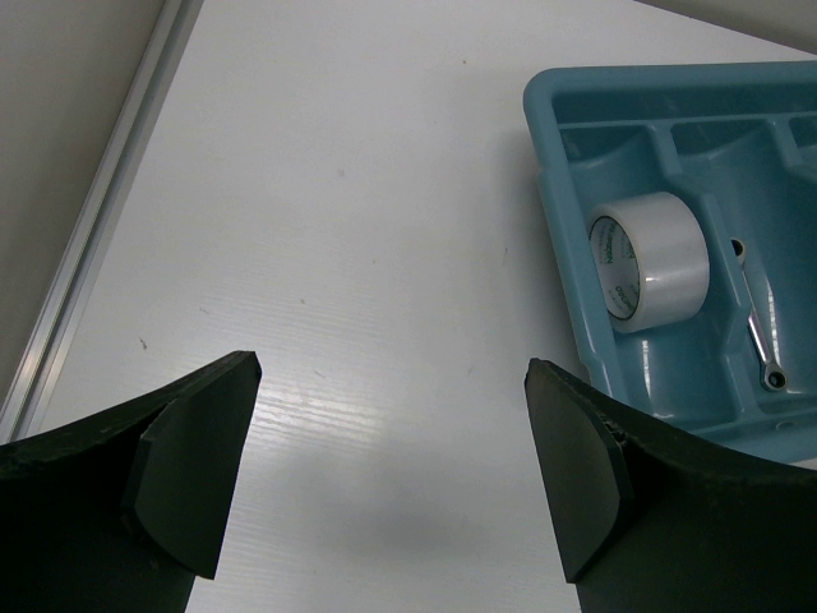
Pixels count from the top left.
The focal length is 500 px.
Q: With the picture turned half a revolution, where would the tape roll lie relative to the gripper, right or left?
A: left
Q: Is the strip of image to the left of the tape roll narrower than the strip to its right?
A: no
